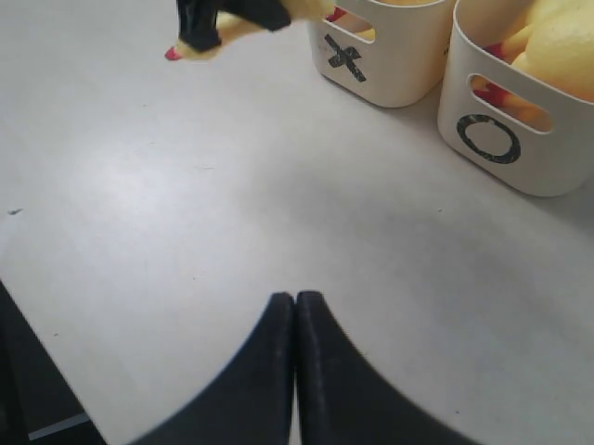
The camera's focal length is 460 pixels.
Depth to the surface at (355, 424), please.

6.3 cm

Say which is nearer to the lens: the surface at (397, 137) or the surface at (62, 27).

the surface at (397, 137)

How far away does the surface at (453, 162) sit from the point where this was shot?

48.9 cm

The surface at (272, 150): more than 100 cm from the lens or not?

no

What's the depth to the surface at (478, 40)?

46.0 cm

How far away from the viewer does the surface at (113, 372) sit?

40.6 cm

